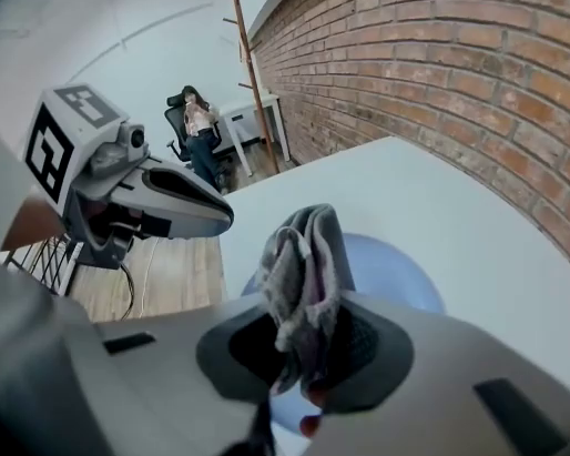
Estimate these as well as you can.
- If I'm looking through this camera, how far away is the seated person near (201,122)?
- About 1645 millimeters from the camera.
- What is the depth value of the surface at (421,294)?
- Somewhere near 163 millimeters.
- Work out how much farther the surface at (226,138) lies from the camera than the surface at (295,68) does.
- 1358 millimeters, approximately.
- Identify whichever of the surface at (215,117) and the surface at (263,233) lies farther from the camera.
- The farther one is the surface at (215,117).
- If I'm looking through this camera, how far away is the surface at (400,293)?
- 183 millimeters from the camera.
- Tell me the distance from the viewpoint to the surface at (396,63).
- I'd estimate 288 millimeters.
